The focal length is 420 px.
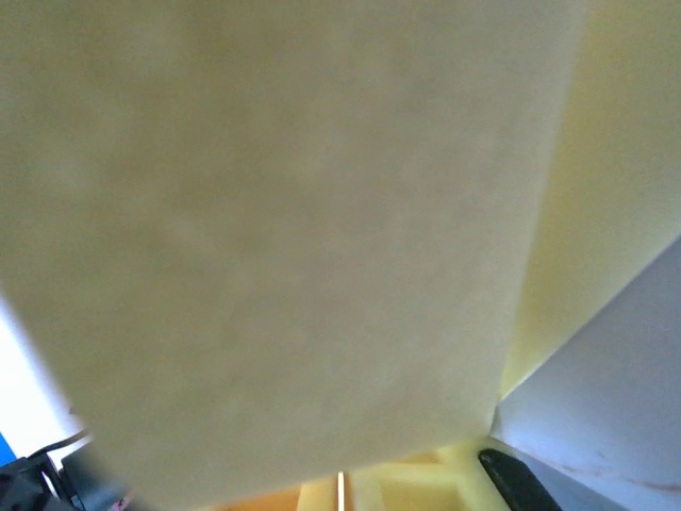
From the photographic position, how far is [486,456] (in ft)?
0.203

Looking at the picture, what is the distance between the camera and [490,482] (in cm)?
5.7

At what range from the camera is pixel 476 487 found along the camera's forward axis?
0.187 feet

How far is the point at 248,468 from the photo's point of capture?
6.0 cm
